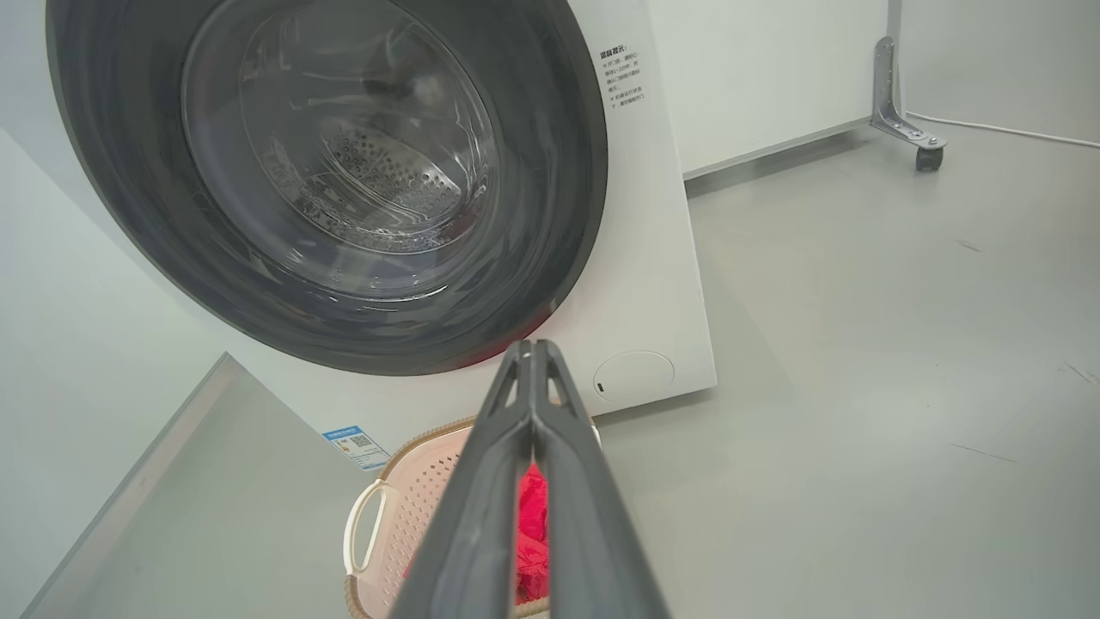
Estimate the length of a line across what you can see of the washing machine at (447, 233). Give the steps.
Actual span ~ 62.7 cm
Edge pixels: (107, 233), (691, 233)
Span in the image = 691 - 107 = 584 px
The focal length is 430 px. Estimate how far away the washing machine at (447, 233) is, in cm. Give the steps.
Depth = focal length * actual span / span in the image = 430 * 62.7 / 584 = 46.2 cm
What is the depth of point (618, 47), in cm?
35.2
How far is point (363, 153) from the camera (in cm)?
44.3
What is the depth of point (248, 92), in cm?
38.4
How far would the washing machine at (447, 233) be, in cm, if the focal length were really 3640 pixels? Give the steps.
Depth = focal length * actual span / span in the image = 3640 * 62.7 / 584 = 390.8 cm
